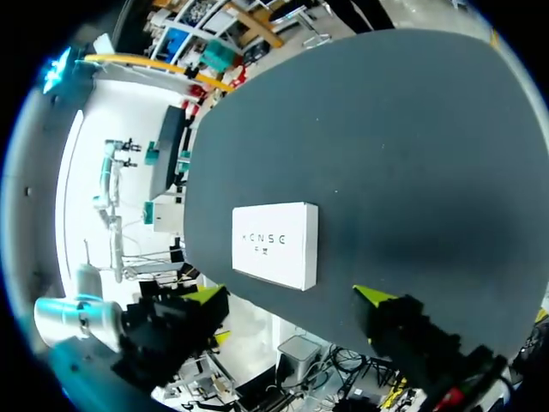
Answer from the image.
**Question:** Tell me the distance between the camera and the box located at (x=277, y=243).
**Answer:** 13 in

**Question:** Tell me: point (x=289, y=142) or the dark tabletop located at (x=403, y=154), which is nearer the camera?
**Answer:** the dark tabletop located at (x=403, y=154)

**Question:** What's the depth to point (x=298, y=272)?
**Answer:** 12 in

